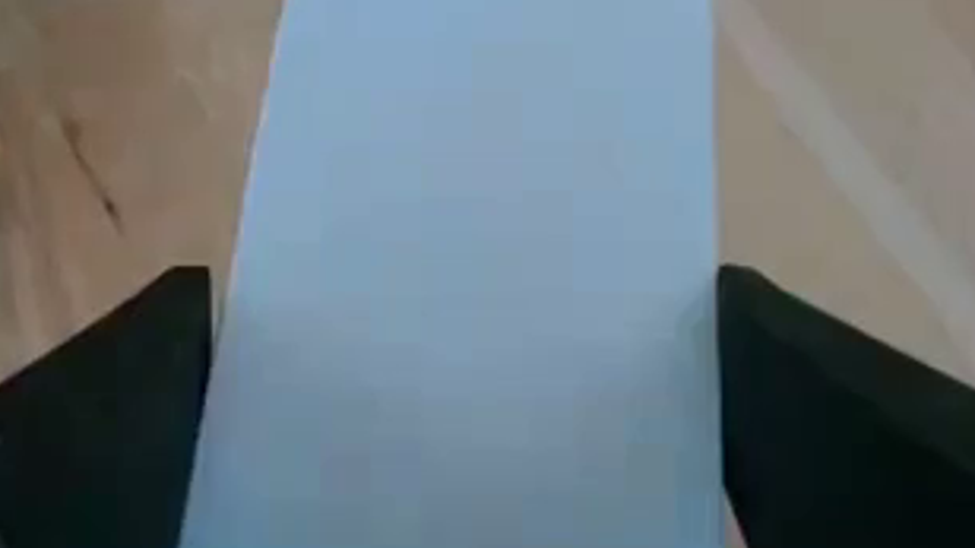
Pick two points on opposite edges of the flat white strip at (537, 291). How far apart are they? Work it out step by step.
Physical span: about 4.8 cm
Opposite edges: (226, 291), (713, 291)
Span in the image = 713 - 226 = 487 px
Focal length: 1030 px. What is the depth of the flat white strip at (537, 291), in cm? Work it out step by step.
Depth = focal length * physical span / span in the image = 1030 * 4.8 / 487 = 10.2 cm
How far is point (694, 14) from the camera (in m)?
0.12
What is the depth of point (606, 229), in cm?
10.3
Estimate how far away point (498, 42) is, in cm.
11.1
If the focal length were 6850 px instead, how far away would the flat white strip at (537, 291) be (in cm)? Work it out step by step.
Depth = focal length * physical span / span in the image = 6850 * 4.8 / 487 = 67.5 cm
